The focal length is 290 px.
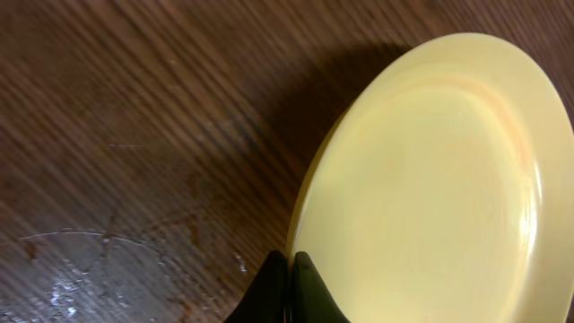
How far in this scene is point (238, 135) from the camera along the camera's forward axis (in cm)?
15.0

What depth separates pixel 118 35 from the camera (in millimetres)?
132

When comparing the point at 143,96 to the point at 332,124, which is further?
the point at 332,124

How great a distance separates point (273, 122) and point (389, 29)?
9.0 centimetres

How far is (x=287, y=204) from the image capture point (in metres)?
0.16

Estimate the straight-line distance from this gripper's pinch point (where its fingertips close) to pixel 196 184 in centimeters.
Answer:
7.1

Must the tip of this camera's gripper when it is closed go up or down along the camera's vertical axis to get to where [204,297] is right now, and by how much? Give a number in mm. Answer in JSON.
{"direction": "down", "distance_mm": 36}

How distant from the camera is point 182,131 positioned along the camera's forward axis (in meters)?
0.14

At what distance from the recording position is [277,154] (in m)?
0.15

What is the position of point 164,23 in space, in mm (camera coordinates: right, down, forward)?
(-59, -66, 137)

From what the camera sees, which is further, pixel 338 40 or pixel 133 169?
pixel 338 40

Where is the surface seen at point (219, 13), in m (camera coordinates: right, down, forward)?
(-0.034, -0.074, 0.144)

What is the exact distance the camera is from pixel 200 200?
5.77 inches

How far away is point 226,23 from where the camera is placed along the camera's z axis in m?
0.14

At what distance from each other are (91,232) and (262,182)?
84mm

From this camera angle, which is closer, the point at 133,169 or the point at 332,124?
the point at 133,169

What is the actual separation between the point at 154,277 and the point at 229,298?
0.129ft

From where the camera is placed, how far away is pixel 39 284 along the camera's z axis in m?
0.13

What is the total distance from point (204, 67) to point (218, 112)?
2.3 centimetres

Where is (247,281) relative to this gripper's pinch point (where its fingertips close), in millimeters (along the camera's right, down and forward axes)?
(-21, 30, 60)

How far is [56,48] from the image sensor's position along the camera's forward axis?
12.6 cm

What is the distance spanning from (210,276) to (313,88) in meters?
0.11

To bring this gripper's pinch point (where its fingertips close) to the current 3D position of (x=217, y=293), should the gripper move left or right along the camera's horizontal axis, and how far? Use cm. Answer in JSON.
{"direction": "left", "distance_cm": 3.6}

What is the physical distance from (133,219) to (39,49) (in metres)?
0.08

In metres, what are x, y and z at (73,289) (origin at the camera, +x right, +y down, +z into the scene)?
(-0.100, 0.059, 0.134)
